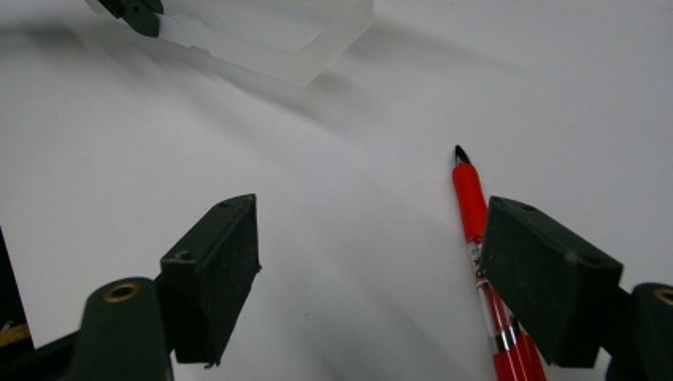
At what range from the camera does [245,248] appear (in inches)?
3.30

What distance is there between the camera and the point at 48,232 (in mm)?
165

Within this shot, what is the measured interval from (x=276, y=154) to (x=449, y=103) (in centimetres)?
10.4

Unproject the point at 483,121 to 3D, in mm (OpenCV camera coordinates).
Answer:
(81, -38, 189)

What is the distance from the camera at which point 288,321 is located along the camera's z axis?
130 millimetres

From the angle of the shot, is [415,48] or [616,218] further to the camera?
[415,48]

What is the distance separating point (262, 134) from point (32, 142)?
0.476ft

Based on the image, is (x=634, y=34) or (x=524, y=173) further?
(x=634, y=34)

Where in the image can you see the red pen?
(476,238)

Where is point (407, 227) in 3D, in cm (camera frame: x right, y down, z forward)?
(3.1, 1.6, 15.1)

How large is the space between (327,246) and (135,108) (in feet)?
0.542

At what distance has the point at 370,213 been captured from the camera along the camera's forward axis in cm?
15.7

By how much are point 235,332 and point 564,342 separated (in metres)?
0.106

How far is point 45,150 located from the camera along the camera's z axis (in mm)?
204

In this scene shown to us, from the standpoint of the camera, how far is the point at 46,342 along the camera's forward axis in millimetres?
132

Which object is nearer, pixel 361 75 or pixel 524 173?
pixel 524 173

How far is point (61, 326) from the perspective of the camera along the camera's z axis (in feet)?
0.446

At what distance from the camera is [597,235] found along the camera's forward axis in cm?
14.2
